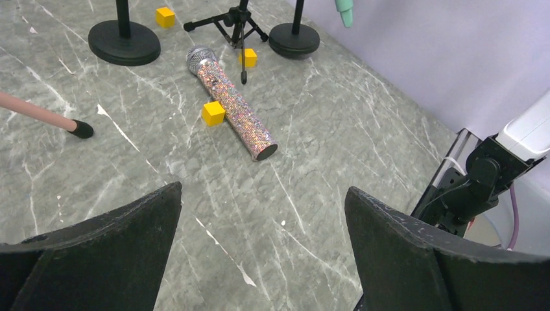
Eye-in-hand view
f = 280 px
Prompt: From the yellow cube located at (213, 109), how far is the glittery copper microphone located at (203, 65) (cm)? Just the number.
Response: 8.8

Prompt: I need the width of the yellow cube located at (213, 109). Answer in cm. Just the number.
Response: 3.5

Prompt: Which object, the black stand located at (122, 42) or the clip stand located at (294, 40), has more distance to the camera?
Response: clip stand

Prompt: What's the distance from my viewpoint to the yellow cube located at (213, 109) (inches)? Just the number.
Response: 16.6

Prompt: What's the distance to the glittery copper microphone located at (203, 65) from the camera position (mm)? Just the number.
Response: 455

